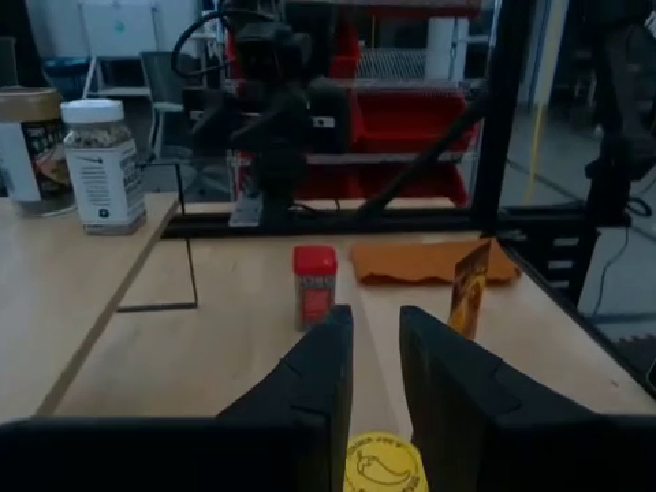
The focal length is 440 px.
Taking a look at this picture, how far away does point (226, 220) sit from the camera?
758 mm

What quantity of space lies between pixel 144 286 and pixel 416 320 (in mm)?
557

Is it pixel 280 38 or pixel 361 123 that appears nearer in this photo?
pixel 280 38

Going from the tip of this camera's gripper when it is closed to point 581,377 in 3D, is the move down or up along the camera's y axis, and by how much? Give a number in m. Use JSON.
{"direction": "down", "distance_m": 0.107}

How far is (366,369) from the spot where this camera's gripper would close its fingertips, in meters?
0.34

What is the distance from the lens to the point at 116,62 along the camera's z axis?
14.128ft

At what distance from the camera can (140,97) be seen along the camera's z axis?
4.36 meters

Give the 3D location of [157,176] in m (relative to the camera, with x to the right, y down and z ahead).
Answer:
(-1.235, -0.500, 3.237)

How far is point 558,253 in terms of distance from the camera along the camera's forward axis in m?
0.78

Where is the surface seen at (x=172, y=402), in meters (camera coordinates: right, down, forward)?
(-0.137, 0.139, 0.392)

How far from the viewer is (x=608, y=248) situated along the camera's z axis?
258.1cm

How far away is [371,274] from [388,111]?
1.73 meters

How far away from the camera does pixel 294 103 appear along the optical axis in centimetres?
40.6

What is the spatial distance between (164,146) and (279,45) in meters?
3.07

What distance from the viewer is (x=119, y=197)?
0.36 meters

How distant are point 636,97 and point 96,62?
4663 mm

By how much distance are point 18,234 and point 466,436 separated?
415 mm

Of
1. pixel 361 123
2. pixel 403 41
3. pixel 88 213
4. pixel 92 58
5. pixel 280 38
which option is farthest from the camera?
pixel 92 58

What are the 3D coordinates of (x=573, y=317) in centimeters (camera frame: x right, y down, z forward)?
(28.9, 8.5, 51.1)

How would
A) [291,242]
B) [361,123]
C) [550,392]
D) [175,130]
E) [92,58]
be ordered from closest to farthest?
[550,392]
[291,242]
[361,123]
[175,130]
[92,58]

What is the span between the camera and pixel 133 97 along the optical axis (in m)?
4.36

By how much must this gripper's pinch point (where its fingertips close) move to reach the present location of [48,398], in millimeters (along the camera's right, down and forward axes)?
(-142, 50, 96)

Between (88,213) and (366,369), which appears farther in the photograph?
(366,369)

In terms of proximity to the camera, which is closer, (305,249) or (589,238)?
(305,249)

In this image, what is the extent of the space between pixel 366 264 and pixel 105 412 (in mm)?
364

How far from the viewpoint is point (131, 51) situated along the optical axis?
4262mm

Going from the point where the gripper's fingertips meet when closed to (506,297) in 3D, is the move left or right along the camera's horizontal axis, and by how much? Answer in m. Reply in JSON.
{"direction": "right", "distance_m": 0.214}
